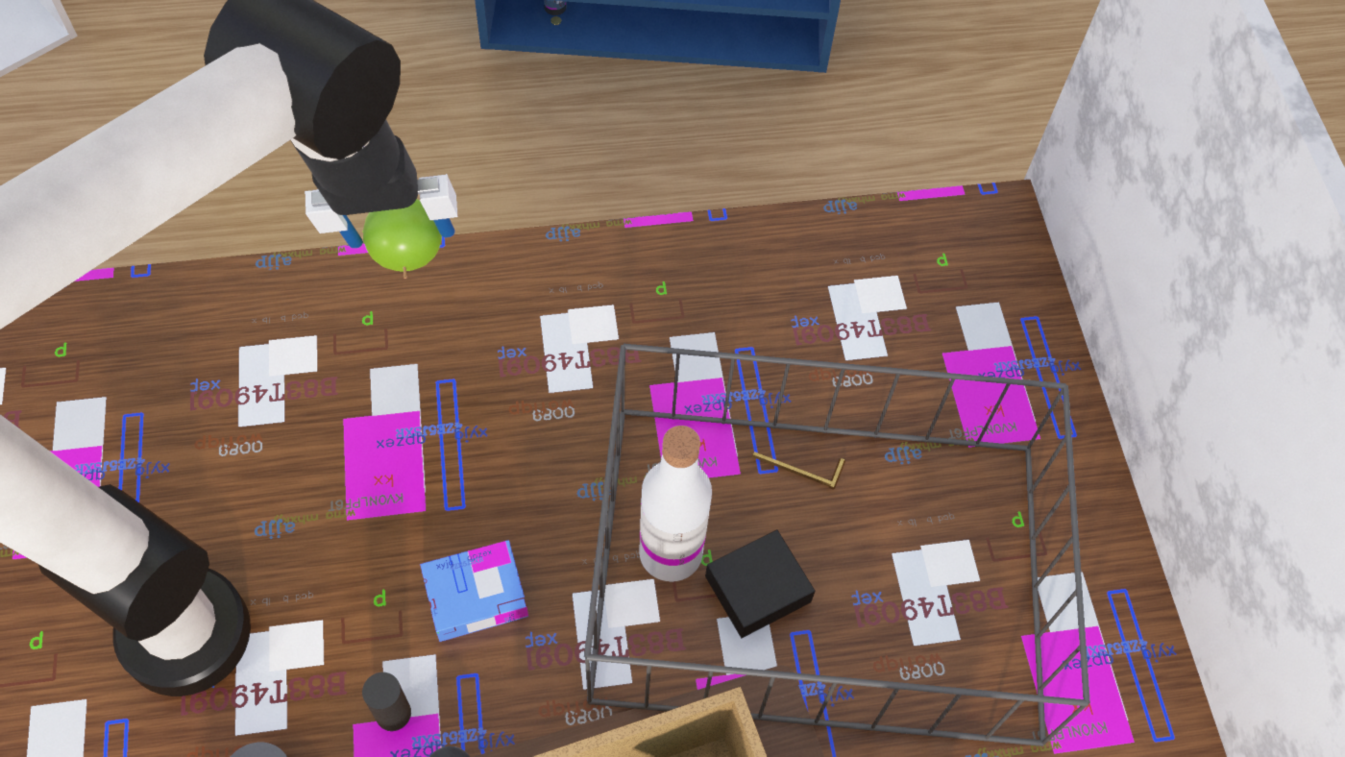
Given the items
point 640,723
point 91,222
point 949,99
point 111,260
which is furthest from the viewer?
point 949,99

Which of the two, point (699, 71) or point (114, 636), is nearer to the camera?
point (114, 636)

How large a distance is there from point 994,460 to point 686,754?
0.423 meters

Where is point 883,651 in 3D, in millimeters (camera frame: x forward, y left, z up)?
(1238, -193, -250)

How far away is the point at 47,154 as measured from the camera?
2427mm

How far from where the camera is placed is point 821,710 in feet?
3.808

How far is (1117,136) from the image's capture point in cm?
128.4

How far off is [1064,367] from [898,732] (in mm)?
430

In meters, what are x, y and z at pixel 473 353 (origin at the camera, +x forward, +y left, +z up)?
(1.375, 0.203, 0.026)

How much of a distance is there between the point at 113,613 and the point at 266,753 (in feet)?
0.687

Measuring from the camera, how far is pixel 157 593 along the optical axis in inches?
40.78

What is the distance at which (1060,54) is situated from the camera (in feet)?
8.644

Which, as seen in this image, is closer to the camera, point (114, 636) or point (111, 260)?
point (114, 636)

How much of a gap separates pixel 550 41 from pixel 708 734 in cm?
172.8

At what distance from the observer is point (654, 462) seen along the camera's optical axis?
132.2 centimetres

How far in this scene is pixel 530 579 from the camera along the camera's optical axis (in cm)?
125.9

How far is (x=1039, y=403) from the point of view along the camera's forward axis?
4.496 feet
